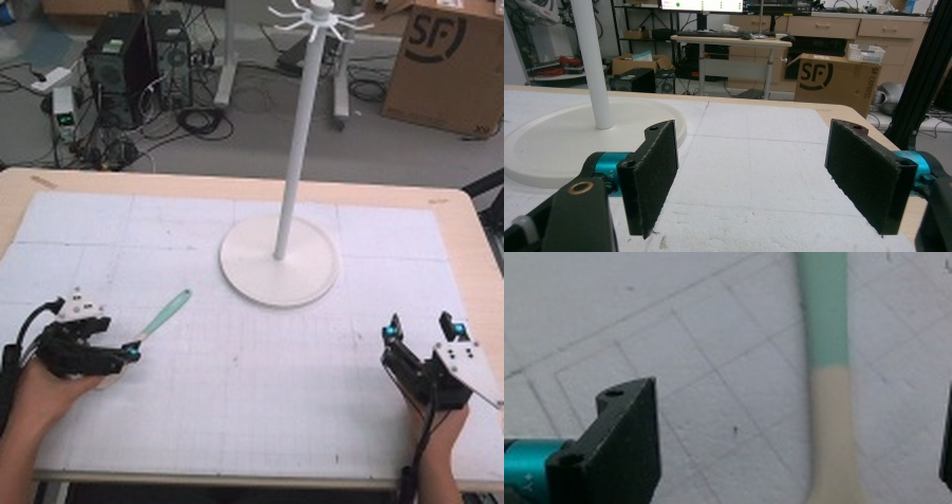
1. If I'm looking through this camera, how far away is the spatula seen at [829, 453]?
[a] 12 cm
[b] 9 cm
[a]
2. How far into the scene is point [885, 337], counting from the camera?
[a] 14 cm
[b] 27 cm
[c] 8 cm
[a]
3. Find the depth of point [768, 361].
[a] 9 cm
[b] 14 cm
[b]
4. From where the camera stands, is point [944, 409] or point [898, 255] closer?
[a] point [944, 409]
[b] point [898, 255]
[a]
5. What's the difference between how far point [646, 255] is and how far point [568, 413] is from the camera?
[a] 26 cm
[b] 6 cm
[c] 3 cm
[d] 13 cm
[c]
